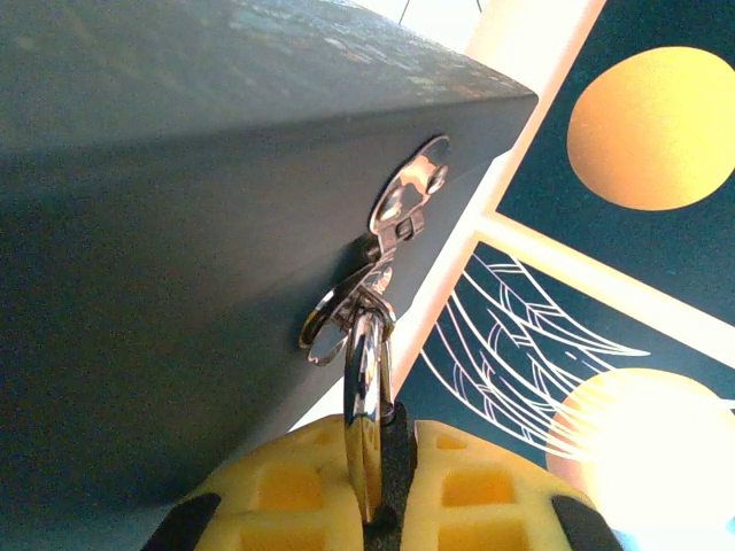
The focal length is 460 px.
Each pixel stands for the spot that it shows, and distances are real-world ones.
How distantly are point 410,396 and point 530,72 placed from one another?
45.3cm

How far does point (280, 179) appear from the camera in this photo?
0.166 feet

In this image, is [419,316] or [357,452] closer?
[357,452]

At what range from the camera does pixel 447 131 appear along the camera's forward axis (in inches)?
3.35

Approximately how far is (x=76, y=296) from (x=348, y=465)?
0.153 ft

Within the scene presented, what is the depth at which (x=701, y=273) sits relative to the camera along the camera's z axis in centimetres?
51.5

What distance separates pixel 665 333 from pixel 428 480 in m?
0.59

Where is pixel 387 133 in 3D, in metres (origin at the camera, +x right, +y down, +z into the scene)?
(0.003, -0.021, 0.065)

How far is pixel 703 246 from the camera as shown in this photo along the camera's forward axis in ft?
1.67

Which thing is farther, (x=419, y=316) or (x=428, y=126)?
(x=419, y=316)

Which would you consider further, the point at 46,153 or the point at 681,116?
the point at 681,116

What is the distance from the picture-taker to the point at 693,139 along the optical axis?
0.50m

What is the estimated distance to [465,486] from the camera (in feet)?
0.23

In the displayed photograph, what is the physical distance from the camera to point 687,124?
1.625 feet

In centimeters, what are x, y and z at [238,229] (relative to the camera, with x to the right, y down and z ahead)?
(-1.4, -0.5, 4.9)

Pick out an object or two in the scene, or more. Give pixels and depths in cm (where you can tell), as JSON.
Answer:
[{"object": "ring", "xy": [327, 327]}, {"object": "padlock", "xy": [365, 380], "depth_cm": 7.3}, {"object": "clasp", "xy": [408, 201], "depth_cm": 8.8}]

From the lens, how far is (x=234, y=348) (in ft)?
0.21
